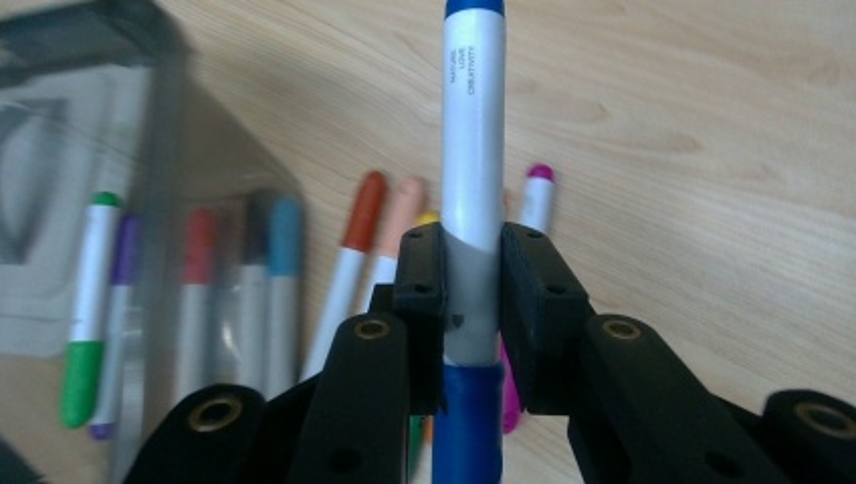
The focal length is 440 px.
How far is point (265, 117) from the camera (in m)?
0.291
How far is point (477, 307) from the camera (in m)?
0.098
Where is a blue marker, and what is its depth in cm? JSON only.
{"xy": [467, 434], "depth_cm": 9.3}
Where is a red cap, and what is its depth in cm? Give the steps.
Position in the image: (372, 188)
Endpoints: (355, 248), (377, 172)
Span in pixels = √((377 - 355)² + (248 - 172)²) = 79 px
Actual span ≈ 4.5 cm
Depth = focal length × actual span / span in pixels = 440 × 4.5 / 79 = 25.1 cm
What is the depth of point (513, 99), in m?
0.255
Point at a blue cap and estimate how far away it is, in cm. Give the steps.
Position in the image: (287, 218)
Endpoints: (285, 198), (285, 275)
Span in pixels = 275 - 198 = 77 px
Actual span ≈ 4.5 cm
Depth = focal length × actual span / span in pixels = 440 × 4.5 / 77 = 25.7 cm
